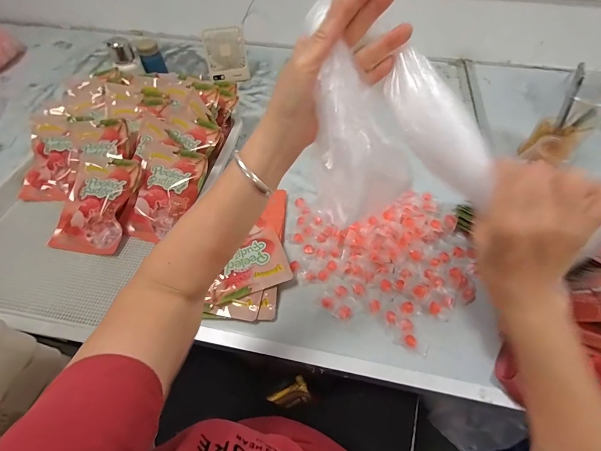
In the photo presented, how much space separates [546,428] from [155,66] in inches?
46.31

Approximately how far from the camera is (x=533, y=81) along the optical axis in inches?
38.12

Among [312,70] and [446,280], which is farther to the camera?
[446,280]

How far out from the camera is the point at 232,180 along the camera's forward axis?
293 mm

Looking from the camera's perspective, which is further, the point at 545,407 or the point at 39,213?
the point at 39,213

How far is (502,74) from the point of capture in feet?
3.340

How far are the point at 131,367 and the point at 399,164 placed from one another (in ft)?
0.913

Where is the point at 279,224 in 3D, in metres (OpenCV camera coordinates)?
(-0.046, -0.001, 0.654)

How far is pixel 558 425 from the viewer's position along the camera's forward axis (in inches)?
9.59

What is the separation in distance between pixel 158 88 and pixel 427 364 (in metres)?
0.866

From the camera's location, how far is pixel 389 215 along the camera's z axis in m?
0.636

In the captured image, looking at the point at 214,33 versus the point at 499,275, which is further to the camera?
the point at 214,33

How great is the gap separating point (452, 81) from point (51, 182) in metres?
1.224

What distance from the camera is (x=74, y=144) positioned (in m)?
0.704

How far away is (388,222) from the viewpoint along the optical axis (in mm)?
625

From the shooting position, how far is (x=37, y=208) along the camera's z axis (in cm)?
69.6

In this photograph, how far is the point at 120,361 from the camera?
0.222 m

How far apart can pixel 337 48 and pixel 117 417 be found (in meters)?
0.321

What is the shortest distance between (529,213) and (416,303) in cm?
37.8

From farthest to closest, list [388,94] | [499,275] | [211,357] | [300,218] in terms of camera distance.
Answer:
[211,357]
[300,218]
[388,94]
[499,275]

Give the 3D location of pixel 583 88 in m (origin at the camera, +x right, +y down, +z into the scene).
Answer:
(0.649, -0.315, 0.683)

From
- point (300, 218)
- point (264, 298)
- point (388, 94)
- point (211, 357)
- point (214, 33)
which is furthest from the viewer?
point (214, 33)

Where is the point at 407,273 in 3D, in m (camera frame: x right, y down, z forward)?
(0.210, 0.093, 0.584)
